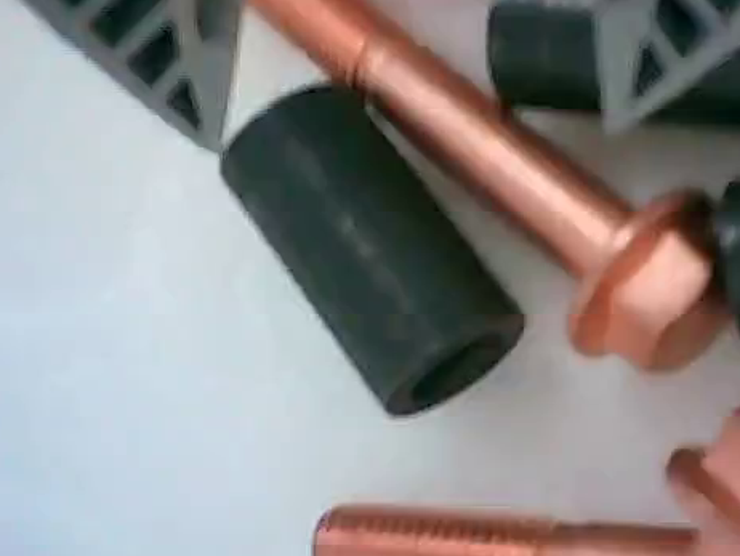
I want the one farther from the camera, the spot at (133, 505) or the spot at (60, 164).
the spot at (133, 505)

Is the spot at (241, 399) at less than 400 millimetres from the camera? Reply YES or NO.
YES

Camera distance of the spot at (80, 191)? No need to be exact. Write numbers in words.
one hundred fifty-one millimetres

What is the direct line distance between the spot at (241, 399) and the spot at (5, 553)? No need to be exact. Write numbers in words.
sixty-four millimetres

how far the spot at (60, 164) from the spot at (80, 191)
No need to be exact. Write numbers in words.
seven millimetres

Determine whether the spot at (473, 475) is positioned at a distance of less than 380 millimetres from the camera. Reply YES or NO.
YES

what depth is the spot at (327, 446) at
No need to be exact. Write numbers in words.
one hundred seventy-eight millimetres

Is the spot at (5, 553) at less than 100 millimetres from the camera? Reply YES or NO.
NO

